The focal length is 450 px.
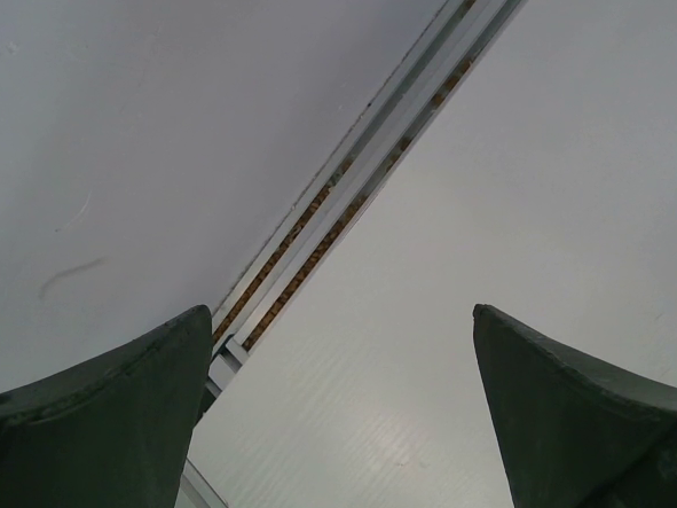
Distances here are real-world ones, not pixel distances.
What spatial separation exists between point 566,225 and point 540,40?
120 millimetres

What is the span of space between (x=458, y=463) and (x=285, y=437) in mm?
124

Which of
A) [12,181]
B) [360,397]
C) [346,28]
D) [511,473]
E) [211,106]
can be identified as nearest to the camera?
[511,473]

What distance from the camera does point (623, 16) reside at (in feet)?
0.875

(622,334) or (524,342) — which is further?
(622,334)

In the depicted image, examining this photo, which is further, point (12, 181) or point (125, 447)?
point (12, 181)

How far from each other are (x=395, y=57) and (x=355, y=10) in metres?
0.079

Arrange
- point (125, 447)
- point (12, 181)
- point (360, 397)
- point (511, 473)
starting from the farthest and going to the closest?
point (360, 397)
point (12, 181)
point (511, 473)
point (125, 447)

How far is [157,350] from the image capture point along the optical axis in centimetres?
10.7

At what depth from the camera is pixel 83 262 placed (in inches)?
9.92

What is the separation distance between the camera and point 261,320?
14.24 inches

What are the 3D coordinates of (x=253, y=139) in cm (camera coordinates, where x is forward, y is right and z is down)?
(29.1, -5.5, -7.4)

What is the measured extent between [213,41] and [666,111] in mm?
255

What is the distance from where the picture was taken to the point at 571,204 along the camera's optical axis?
10.59 inches

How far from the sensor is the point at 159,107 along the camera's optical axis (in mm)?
222

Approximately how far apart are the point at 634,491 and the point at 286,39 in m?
0.255

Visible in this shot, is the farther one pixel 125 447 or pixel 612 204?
pixel 612 204

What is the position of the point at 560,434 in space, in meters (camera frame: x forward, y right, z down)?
(0.088, 0.045, 0.036)

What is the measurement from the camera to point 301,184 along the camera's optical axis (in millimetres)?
375

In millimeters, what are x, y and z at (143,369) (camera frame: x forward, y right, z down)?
(99, -43, 26)

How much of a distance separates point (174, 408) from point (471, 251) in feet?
0.719

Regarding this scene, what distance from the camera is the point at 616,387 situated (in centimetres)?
7.8

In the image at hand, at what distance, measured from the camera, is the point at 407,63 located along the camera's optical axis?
14.08 inches
